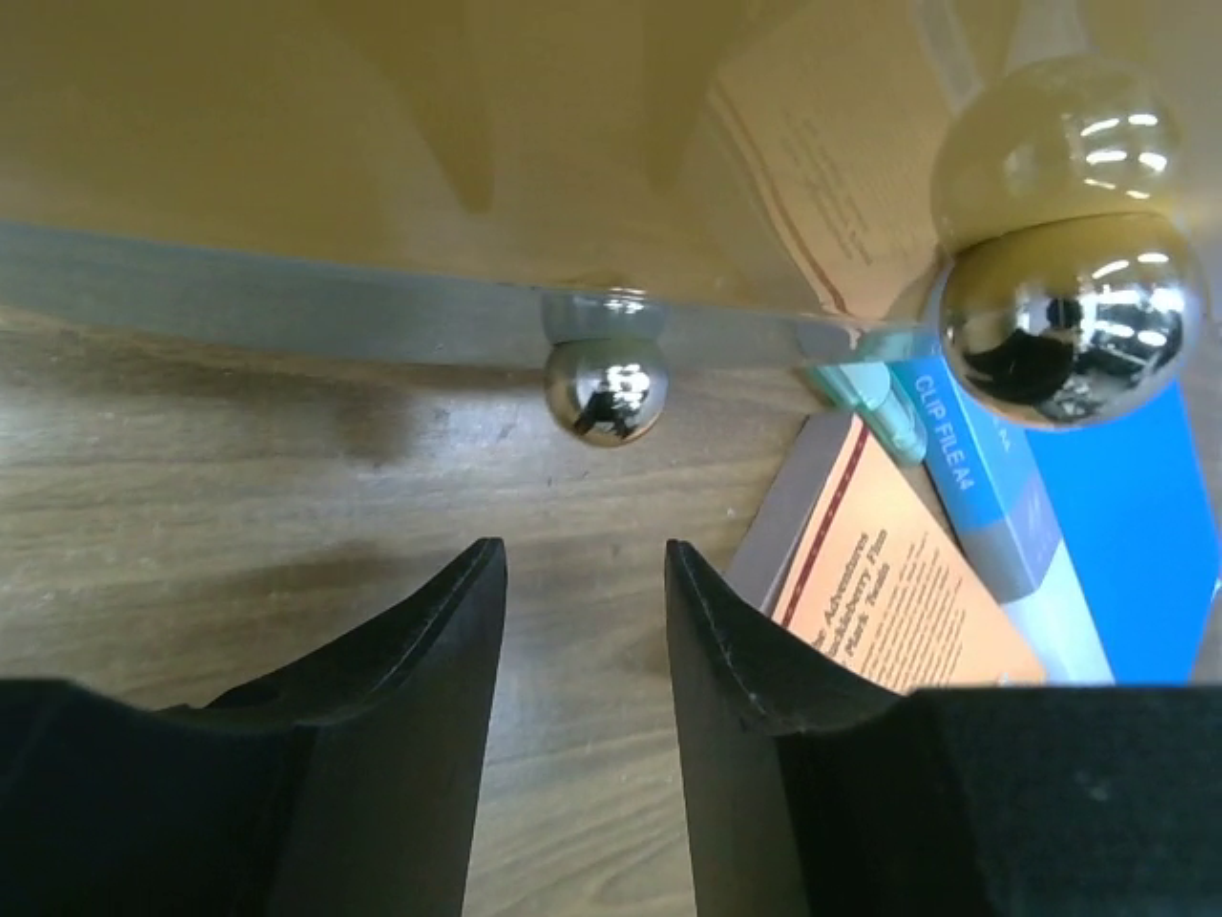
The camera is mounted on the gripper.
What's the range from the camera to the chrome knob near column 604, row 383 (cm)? 12.8 cm.
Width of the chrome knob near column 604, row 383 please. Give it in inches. 0.8 in.
